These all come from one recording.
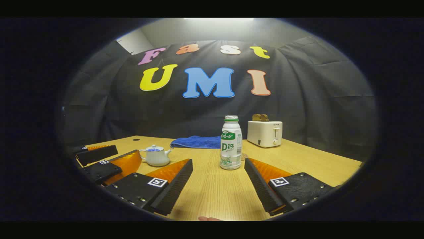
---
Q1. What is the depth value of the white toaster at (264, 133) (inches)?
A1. 17.8

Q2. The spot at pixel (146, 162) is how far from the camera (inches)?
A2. 10.8

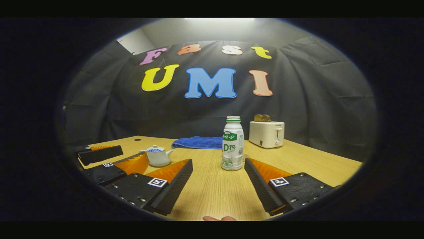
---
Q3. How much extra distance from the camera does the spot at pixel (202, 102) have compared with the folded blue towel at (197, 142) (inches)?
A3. 5.2

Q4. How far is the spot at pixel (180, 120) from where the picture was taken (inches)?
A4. 26.0

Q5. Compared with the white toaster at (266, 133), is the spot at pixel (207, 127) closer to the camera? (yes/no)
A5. no

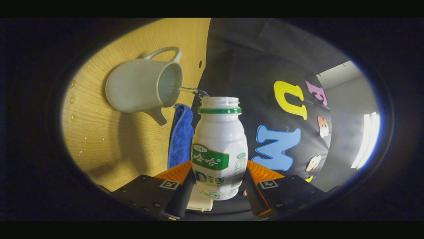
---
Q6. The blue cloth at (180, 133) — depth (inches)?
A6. 11.7

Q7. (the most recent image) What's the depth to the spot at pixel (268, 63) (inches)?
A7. 14.8

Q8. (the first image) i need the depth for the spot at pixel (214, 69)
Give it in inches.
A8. 24.2

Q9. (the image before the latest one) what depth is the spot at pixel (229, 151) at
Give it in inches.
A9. 10.5

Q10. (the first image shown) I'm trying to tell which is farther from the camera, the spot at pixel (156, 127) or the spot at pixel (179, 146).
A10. spot at pixel (156, 127)

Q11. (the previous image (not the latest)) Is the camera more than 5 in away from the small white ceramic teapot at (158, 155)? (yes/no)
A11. yes

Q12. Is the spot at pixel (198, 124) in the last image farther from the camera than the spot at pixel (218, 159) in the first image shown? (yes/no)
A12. no

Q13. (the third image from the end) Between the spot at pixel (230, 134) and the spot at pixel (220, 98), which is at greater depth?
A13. spot at pixel (220, 98)

